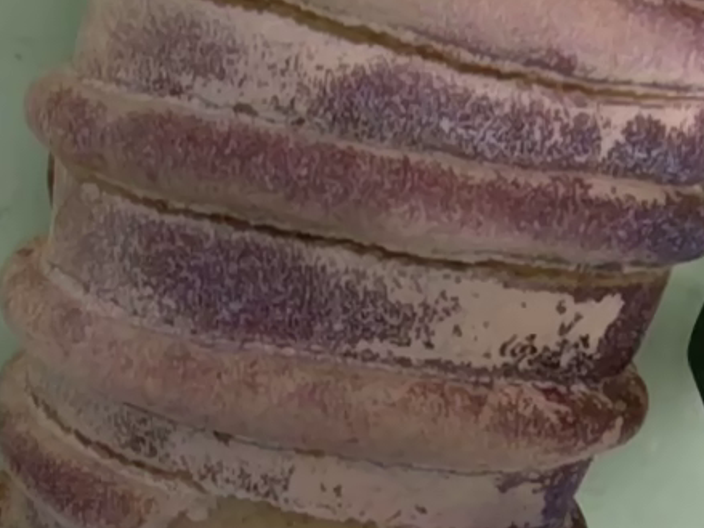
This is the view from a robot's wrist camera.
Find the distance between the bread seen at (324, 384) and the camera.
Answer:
9.3 centimeters
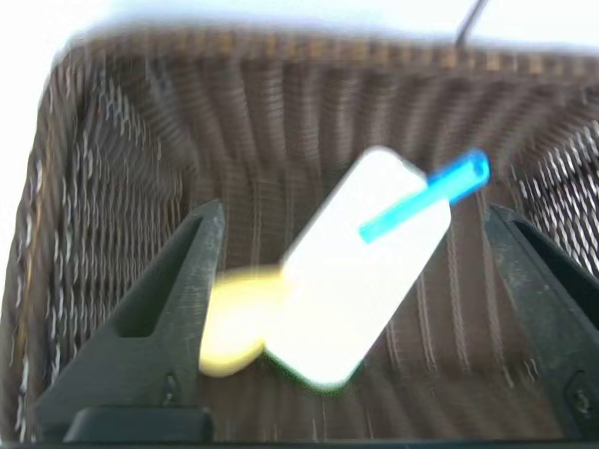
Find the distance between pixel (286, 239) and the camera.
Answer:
26.7 centimeters
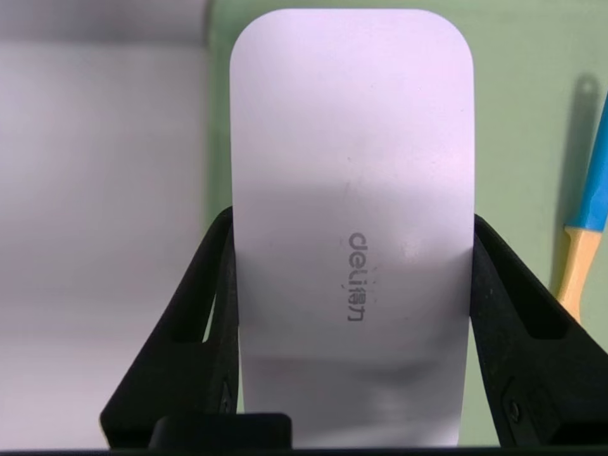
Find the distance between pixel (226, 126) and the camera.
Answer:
21.3 centimeters
